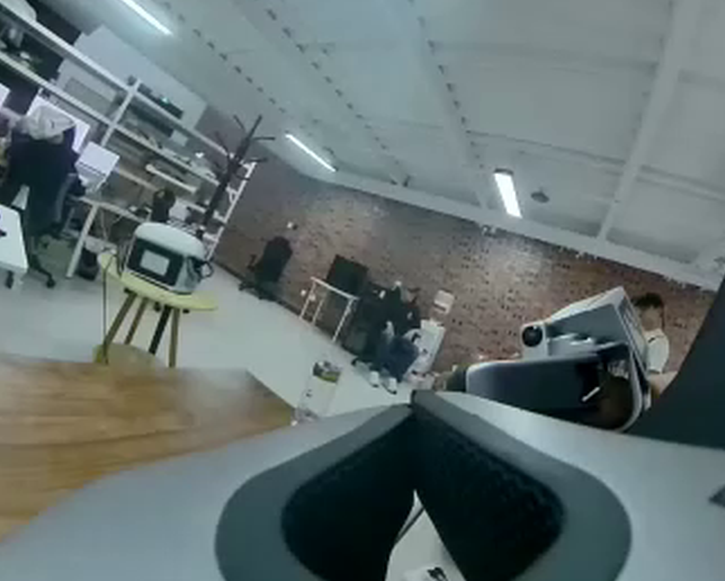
<question>Depth to the bottle at pixel (320, 383), please.</question>
<answer>0.75 m.</answer>
<question>Report the depth value at the point at (273, 7).</question>
<answer>2.34 m.</answer>
<question>Camera distance of the point at (374, 73)?</question>
<answer>2.81 m.</answer>
<question>Need depth of the point at (419, 5) from the camera.</question>
<answer>1.76 m.</answer>
<question>Which is closer to where the photo was taken from, the point at (174, 52) or the point at (300, 3)?</question>
<answer>The point at (300, 3).</answer>
<question>The point at (496, 341) and the point at (710, 170): which one is nearer to the camera?</question>
<answer>The point at (710, 170).</answer>
